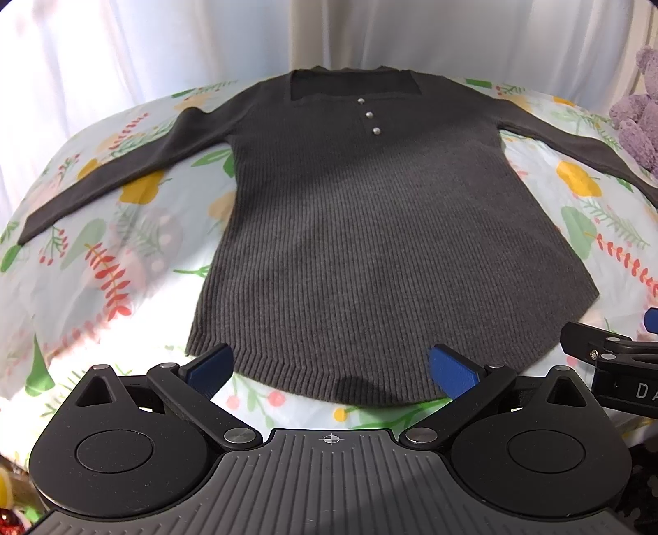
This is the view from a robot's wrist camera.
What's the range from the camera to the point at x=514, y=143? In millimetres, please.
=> 370
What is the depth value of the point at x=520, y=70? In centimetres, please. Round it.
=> 50
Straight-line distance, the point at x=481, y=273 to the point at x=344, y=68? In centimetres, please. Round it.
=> 48
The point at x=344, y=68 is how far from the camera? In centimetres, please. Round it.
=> 50
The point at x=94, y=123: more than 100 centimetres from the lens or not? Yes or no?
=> No
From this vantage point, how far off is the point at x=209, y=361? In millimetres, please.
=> 115
